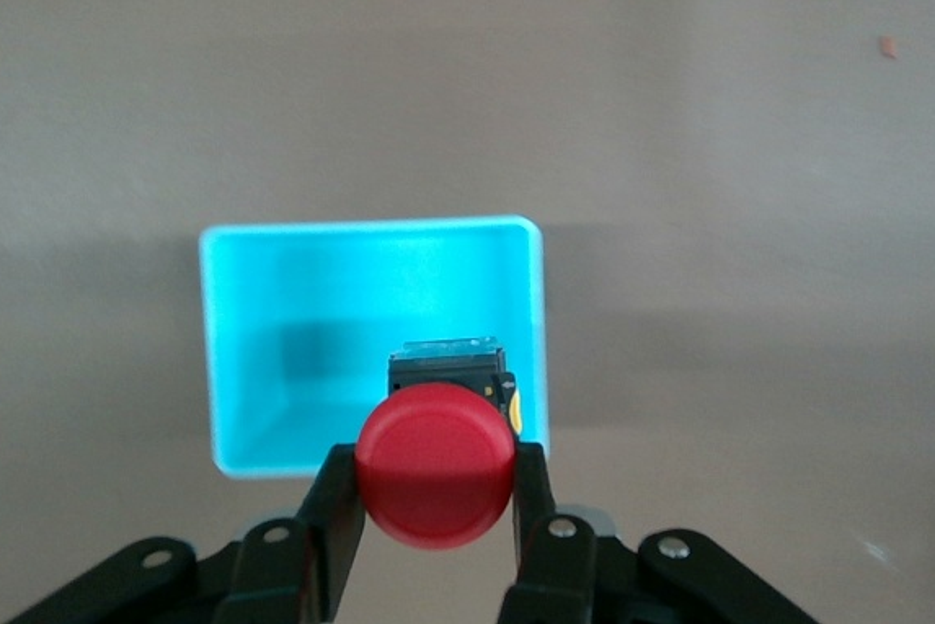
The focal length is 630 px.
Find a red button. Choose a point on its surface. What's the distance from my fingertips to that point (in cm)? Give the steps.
Where the fingertips would meet: pixel (437, 479), depth: about 16.4 cm
Red button: pixel (436, 446), depth: about 15.3 cm
Ahead = object depth - fingertip depth = 15.3 - 16.4 = -1.1 cm
Right of the fingertips: about 0.1 cm
Down from the fingertips: about -1.2 cm
Total distance = sqrt(ahead^2 + right^2 + down^2) = sqrt((-1.1)^2 + 0.1^2 + (-1.2)^2) = 1.6 cm
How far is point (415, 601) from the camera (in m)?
0.360
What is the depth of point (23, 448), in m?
0.354
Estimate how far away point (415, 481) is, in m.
0.153
